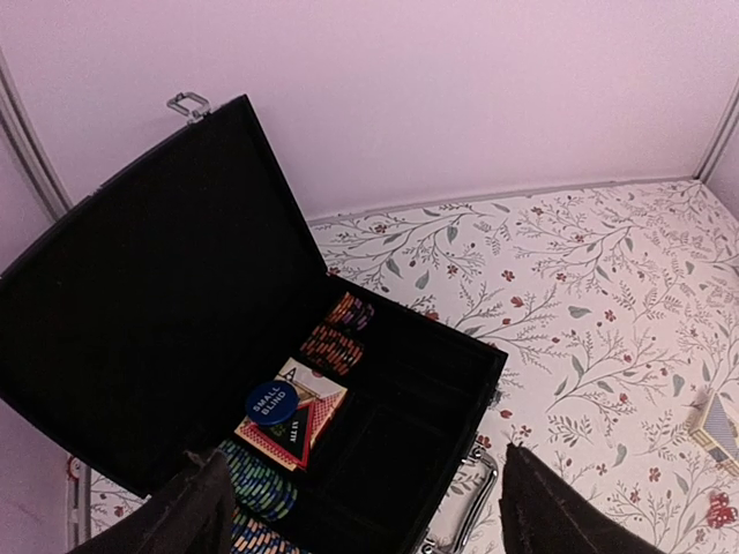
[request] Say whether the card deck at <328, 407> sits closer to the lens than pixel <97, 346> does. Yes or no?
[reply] no
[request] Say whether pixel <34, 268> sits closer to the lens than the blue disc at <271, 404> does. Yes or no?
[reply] yes
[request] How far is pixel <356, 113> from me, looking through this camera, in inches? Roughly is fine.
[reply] 17in
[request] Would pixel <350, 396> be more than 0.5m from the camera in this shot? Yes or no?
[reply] no
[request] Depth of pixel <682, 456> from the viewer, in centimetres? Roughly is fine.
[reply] 30cm
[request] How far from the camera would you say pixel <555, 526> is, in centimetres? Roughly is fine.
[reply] 6cm
